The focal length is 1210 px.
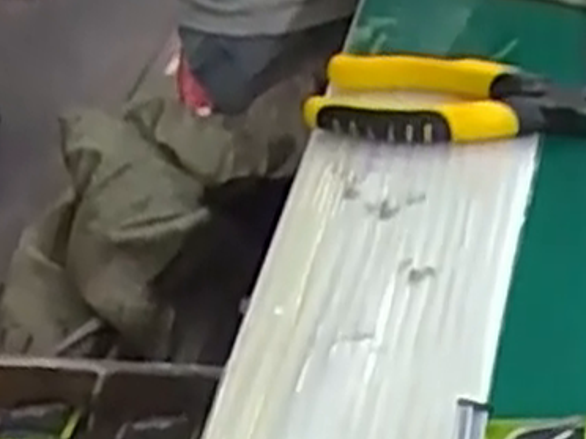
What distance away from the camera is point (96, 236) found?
885 millimetres

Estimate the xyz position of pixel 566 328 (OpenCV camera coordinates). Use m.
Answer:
(0.135, 0.053, 0.587)

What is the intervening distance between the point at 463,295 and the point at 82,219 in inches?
18.12

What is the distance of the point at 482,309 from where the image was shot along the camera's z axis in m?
0.493

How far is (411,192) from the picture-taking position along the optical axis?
1.728 ft

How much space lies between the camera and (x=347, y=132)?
58.1cm

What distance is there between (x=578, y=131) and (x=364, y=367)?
0.186 meters

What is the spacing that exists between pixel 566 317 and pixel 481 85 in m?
0.121

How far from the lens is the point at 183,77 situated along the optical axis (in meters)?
1.219

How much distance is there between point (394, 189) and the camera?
53.3 cm

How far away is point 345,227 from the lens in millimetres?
535

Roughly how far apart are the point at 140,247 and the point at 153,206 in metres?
0.031

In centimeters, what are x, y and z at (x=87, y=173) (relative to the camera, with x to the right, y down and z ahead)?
(-14.6, -3.2, 90.8)

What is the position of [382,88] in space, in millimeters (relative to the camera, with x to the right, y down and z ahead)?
(45, -66, 616)

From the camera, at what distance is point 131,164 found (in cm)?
89.7

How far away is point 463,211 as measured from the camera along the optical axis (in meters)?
0.507

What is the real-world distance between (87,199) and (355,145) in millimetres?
368

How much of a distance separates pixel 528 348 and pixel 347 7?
47.7cm
